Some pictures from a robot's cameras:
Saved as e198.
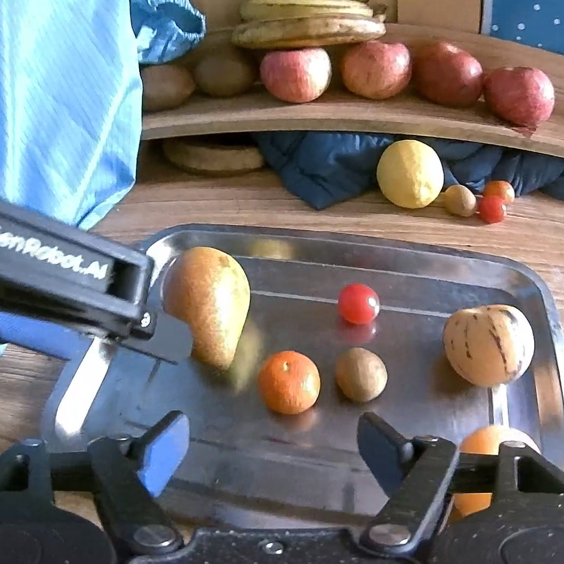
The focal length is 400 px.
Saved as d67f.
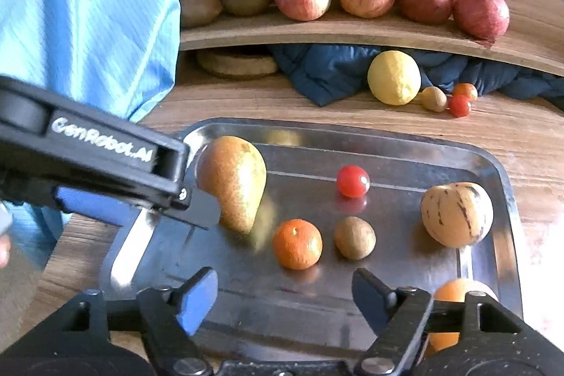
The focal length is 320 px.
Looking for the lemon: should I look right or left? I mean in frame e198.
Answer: Right.
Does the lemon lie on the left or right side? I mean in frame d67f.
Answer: Right.
